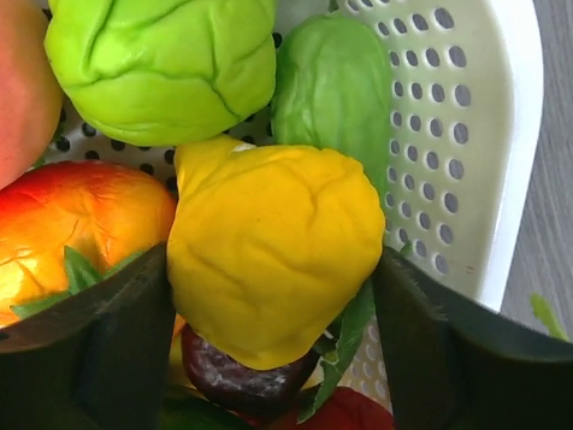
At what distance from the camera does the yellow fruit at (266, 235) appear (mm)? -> 118 mm
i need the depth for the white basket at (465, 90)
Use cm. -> 13.7 cm
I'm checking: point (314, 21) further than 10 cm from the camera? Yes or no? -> yes
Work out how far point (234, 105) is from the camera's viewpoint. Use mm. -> 135 mm
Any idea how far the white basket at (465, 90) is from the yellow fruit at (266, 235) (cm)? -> 7.3 cm
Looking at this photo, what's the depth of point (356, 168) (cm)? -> 13.2 cm
